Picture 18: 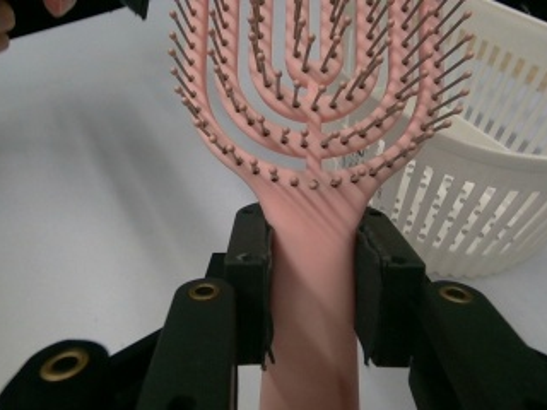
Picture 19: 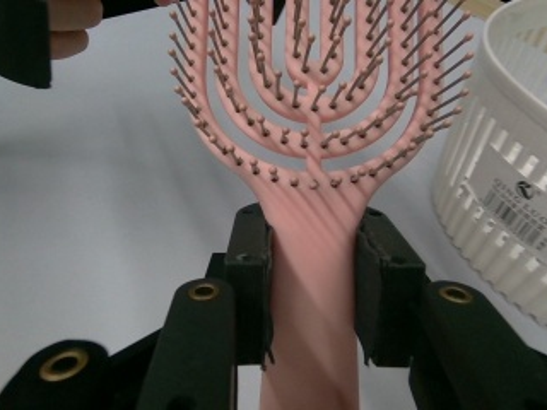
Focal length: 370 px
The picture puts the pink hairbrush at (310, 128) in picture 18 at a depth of 8 centimetres.
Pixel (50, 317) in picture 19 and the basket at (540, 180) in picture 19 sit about 24 centimetres from each other.
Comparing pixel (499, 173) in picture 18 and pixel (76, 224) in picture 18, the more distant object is pixel (76, 224) in picture 18.
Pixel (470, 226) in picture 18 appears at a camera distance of 17 centimetres.
